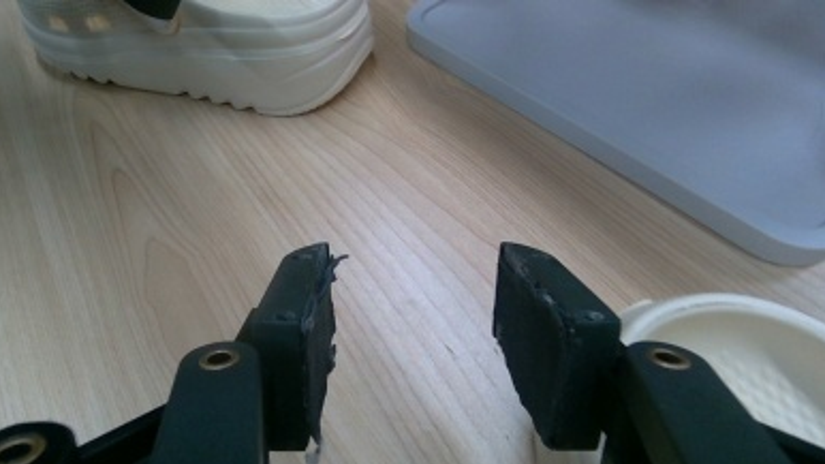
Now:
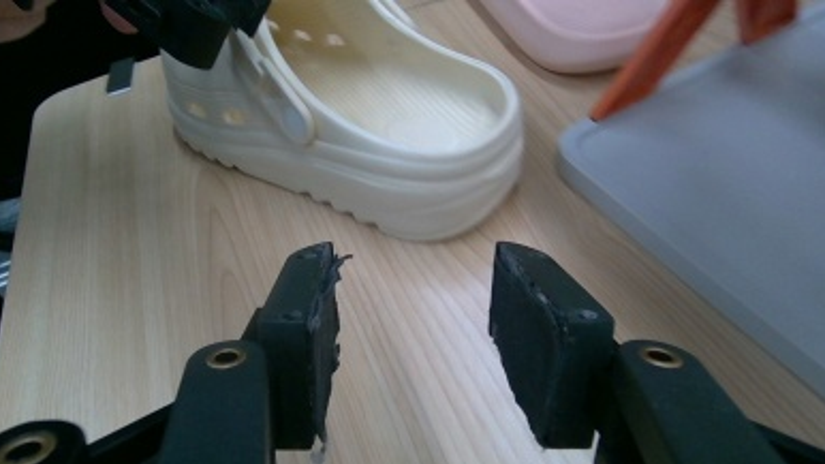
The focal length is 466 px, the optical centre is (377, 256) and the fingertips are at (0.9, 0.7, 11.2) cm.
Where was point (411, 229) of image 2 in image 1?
[284, 103]
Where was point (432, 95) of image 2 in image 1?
out of view
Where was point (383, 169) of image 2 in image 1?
[250, 42]
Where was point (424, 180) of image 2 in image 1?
[288, 45]
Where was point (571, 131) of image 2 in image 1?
[415, 8]
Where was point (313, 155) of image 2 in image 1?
[182, 43]
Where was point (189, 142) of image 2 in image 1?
[56, 64]
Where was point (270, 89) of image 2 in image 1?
out of view
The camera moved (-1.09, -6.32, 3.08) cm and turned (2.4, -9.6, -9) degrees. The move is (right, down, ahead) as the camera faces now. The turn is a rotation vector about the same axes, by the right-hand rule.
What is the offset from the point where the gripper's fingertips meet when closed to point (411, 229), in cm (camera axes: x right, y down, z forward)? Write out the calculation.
Same point in image 1: (284, 103)
Lens distortion: small
Corrected for the turn = (284, 103) rotated by (-2.4, 9.6, 9) degrees = (386, 120)
Shift in y = 120 - 229 = -109 px
Pixels from centre = 120 - 256 = -136 px
Depth = (focal length * move down - pixels from centre * move ahead) / shift = (466 * (-6.32) - (-136) * 3.08) / (-109) = (-2945.12 - (-418.88)) / (-109) = -2526.24 / (-109) = 23.2 cm
Right of the camera = (x - centre x) * depth / focal length = (411 - 377) * 23.2 / 466 = 1.7 cm
Down from the camera = (y - centre y) * depth / focal length = (229 - 256) * 23.2 / 466 = -1.3 cm
Offset = (right, down, depth) - fingertips = (1.7, -1.3, 23.2) - (0.9, 0.7, 11.2) = (0.8, -2.0, 12.0) cm
Between the fingers? no
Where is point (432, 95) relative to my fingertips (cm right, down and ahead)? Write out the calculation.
Same point in image 1: out of view, so can't triangulate
Depth: about 24.7 cm
Right of the camera = (x - centre x) * depth / focal length = (432 - 377) * 24.7 / 466 = 2.9 cm
Down from the camera = (y - centre y) * depth / focal length = (95 - 256) * 24.7 / 466 = -8.5 cm
Offset = (right, down, depth) - fingertips = (2.9, -8.5, 24.7) - (0.9, 0.7, 11.2) = (2.0, -9.2, 13.5) cm
Between the fingers? no
